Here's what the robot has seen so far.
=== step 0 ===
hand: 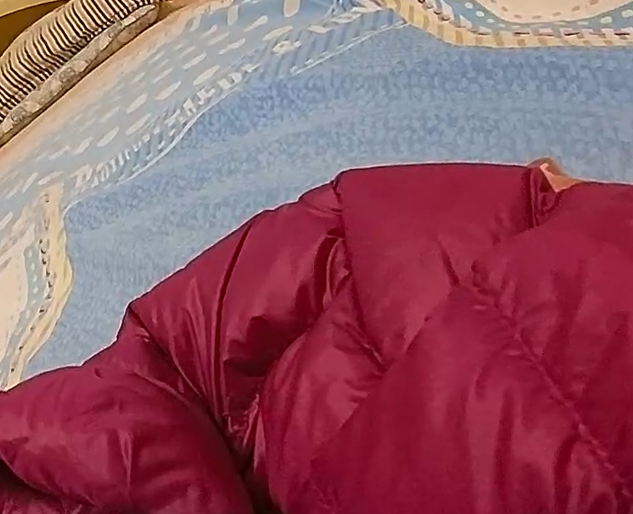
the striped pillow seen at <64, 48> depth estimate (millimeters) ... 1135
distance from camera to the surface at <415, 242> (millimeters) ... 125
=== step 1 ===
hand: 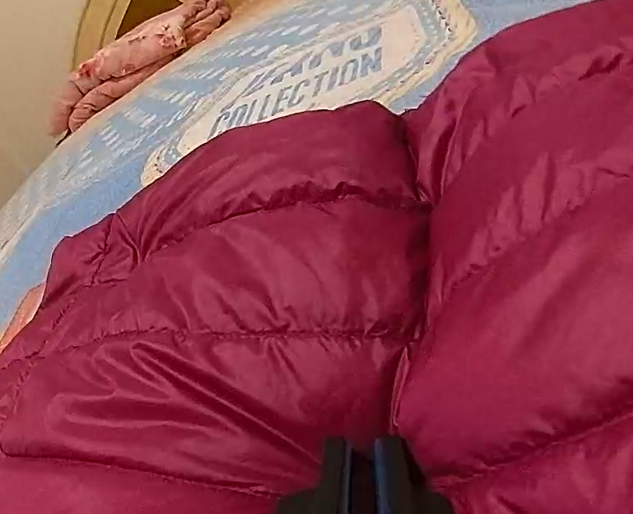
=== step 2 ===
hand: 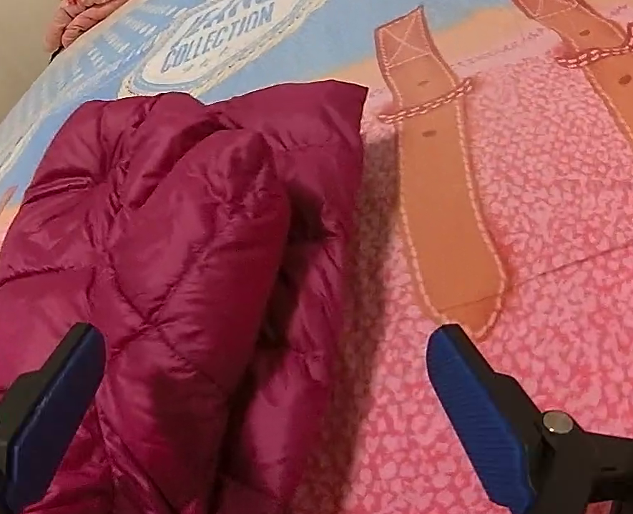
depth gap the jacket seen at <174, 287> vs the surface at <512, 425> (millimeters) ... 62
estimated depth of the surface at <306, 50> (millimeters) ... 356
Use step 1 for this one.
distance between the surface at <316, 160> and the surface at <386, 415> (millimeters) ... 87
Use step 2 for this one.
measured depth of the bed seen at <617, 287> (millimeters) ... 130
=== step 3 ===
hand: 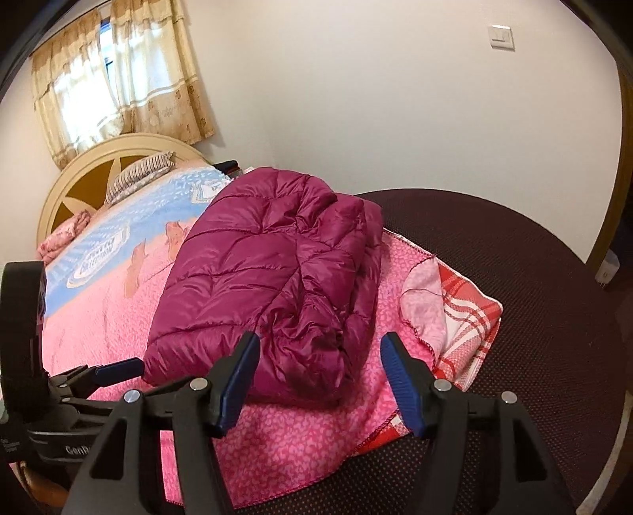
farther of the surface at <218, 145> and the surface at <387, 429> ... surface at <218, 145>
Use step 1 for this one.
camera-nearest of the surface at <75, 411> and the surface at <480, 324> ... surface at <480, 324>
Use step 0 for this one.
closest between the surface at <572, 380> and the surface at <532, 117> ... surface at <572, 380>
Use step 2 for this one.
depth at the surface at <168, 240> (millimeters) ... 146
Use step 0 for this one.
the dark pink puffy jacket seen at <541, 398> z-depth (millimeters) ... 84
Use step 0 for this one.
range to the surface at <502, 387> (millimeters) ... 88
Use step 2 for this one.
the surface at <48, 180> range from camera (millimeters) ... 219
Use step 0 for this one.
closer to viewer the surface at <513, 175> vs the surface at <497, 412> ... surface at <497, 412>
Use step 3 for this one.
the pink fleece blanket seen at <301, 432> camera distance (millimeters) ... 162
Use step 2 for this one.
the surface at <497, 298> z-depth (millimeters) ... 155
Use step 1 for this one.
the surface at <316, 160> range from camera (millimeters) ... 166
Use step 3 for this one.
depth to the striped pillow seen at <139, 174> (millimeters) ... 1277
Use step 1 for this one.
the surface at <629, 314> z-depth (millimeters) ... 83
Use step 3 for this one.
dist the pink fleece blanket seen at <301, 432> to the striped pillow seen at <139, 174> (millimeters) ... 1856
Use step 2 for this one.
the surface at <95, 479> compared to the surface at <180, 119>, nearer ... surface at <95, 479>
